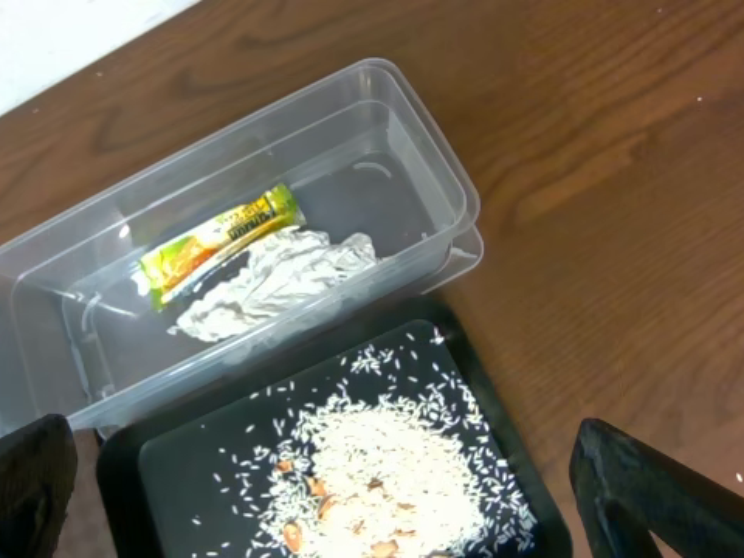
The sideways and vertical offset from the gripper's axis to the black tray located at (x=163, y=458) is 0.116m to the left and 0.209m down.
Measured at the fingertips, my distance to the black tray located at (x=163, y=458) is 0.320m.
